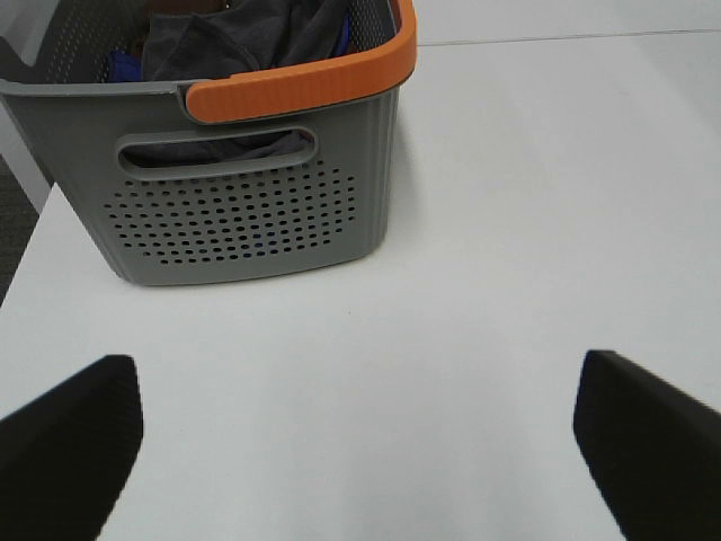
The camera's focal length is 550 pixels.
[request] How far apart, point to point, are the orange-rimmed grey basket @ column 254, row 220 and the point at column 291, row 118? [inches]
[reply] 3.7 inches
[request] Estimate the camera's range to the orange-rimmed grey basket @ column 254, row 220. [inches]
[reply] 15.5 inches
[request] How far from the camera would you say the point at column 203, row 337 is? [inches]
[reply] 16.5 inches
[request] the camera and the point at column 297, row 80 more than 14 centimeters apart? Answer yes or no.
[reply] yes
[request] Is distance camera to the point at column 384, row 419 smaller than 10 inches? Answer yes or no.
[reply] no
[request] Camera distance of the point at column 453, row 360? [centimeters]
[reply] 40.3 centimeters
